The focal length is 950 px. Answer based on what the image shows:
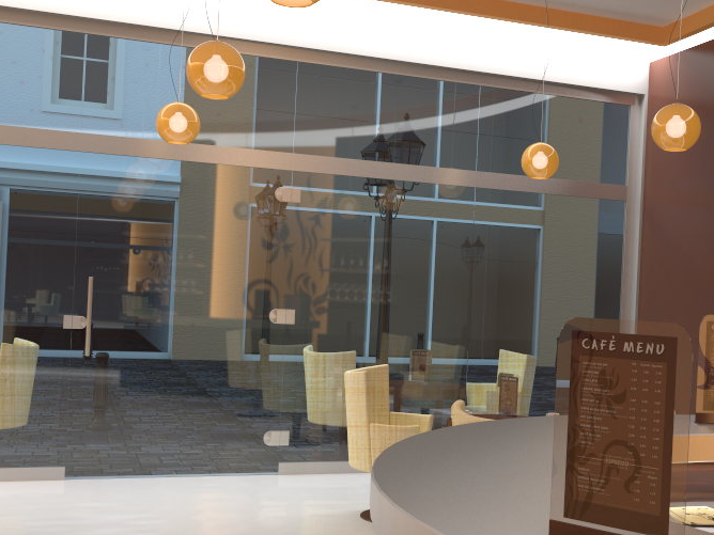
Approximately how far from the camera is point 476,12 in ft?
25.5

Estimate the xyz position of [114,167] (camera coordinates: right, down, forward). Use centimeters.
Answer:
(-185, -77, 746)

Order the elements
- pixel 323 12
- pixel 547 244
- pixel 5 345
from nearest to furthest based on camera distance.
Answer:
pixel 5 345 → pixel 323 12 → pixel 547 244

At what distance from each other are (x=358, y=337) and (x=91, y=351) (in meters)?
2.13

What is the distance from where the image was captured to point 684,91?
26.8ft

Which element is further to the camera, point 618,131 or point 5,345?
point 618,131

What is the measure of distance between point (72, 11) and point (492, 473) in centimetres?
604

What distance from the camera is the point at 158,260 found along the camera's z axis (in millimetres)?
7550

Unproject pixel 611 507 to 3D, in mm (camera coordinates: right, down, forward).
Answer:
(448, 423, 1631)

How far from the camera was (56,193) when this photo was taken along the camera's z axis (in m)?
7.34

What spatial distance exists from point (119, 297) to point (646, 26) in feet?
16.5

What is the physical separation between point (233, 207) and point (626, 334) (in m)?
6.29

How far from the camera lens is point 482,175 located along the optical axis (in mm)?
8332

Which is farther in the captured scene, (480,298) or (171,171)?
(480,298)

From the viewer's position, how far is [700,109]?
26.1 feet

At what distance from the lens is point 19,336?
726 cm

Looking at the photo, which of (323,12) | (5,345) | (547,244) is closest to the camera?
(5,345)

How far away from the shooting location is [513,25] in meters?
8.09

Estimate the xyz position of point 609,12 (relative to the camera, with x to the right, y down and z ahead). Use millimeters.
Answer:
(2142, -2165, 7953)

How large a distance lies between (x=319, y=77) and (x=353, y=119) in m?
0.44

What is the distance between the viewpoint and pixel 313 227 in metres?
7.90

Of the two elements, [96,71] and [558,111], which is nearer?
[96,71]

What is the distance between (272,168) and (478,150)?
1849 mm
